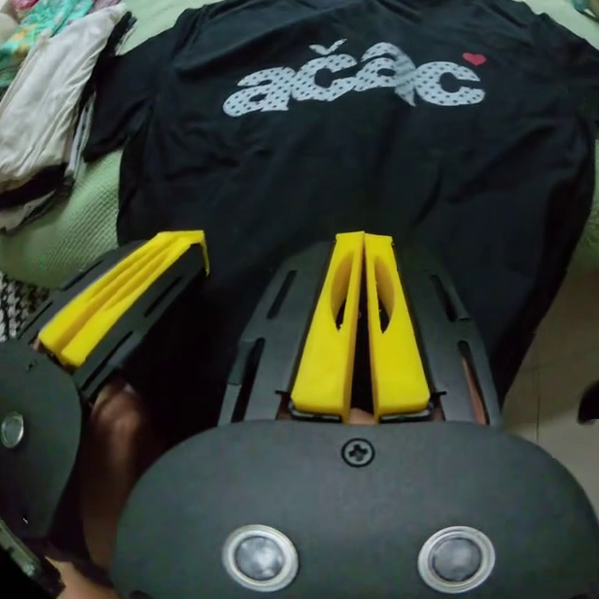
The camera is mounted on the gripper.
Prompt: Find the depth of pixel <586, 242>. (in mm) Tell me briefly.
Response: From the viewpoint of this photo, pixel <586, 242> is 172 mm away.

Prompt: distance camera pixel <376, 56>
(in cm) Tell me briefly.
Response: Pixel <376, 56> lies at roughly 20.0 cm from the camera.

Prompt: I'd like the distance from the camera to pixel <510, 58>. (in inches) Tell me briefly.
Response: The z-distance from the camera to pixel <510, 58> is 6.1 in.

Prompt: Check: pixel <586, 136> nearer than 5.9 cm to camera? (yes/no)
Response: No

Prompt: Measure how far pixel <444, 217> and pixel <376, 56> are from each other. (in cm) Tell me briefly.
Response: As the crow flies, pixel <444, 217> to pixel <376, 56> is 19.4 cm.

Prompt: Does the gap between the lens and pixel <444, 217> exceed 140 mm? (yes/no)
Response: Yes

